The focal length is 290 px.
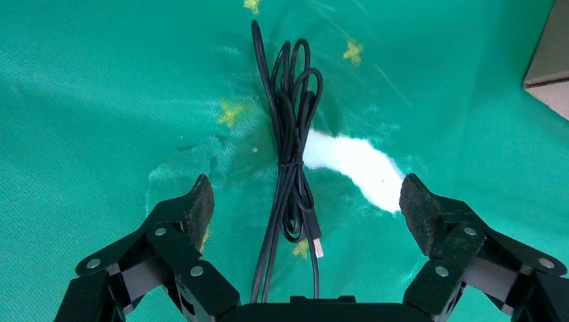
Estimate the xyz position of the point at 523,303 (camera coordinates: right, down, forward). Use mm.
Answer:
(72, 42, 88)

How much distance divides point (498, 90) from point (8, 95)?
0.893ft

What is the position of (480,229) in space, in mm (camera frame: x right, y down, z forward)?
(66, 22, 99)

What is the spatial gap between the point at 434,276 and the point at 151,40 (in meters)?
0.15

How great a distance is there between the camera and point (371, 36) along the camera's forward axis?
0.17 meters

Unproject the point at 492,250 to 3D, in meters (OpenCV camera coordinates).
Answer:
(0.070, 0.029, 0.098)

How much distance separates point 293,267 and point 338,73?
11.1cm

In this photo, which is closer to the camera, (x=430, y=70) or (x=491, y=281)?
(x=491, y=281)

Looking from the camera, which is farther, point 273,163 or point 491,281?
point 273,163

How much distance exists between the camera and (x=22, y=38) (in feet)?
0.42

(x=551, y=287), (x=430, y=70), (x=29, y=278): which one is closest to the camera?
(x=551, y=287)

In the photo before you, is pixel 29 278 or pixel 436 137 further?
pixel 436 137

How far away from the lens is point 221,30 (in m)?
0.15

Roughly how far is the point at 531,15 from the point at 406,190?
0.17 metres

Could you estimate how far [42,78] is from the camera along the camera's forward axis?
0.13 meters

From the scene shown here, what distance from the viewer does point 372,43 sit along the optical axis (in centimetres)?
16.9

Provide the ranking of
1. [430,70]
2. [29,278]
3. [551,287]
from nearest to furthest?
[551,287]
[29,278]
[430,70]

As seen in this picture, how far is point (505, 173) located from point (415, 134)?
0.250 feet

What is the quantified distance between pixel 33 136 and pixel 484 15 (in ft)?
0.86

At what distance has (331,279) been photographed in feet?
0.55

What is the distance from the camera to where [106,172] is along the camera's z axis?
139 millimetres

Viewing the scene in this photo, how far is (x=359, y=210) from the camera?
0.17 metres

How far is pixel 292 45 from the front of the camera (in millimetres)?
158
